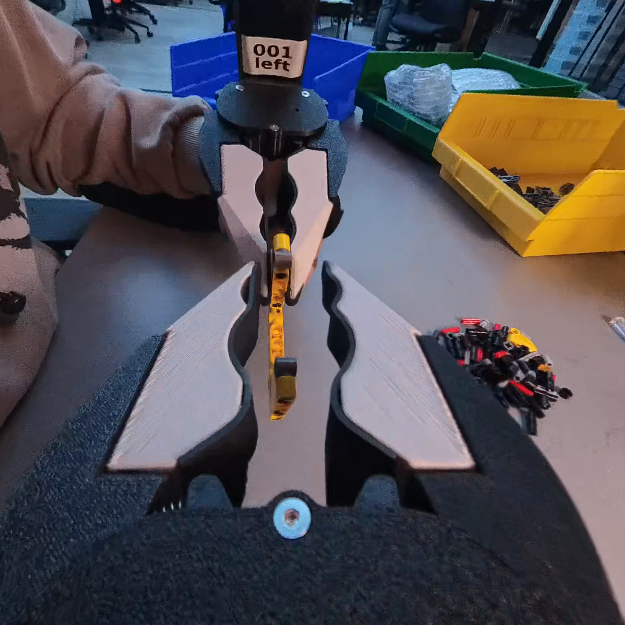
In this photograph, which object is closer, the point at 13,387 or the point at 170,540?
the point at 170,540

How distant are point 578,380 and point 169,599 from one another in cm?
31.2

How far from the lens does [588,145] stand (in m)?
0.516

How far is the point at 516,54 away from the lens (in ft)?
14.251

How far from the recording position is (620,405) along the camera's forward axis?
0.849 feet

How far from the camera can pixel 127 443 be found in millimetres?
65

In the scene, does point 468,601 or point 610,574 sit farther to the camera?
point 610,574

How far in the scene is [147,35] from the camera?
361.6 centimetres

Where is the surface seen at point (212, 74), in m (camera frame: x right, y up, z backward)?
(-0.159, 0.372, -0.502)

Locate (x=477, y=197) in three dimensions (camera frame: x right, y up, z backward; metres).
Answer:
(0.186, 0.134, -0.393)

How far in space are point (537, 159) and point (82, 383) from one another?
2.053 ft

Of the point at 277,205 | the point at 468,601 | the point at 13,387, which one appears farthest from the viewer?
the point at 277,205

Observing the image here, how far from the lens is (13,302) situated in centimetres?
19.1

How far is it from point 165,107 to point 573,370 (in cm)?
39.9

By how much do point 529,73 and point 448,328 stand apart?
23.71 inches

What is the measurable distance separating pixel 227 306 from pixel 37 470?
58mm

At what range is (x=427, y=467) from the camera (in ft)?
0.215

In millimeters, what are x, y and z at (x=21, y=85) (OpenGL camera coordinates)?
(-228, 178, -243)

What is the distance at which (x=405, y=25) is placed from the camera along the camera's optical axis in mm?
2969

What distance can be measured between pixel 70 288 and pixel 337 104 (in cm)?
45.3

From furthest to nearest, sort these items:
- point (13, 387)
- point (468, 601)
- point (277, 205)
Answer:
point (277, 205), point (13, 387), point (468, 601)

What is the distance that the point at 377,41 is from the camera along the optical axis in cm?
389.3

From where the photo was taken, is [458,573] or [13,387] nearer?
[458,573]
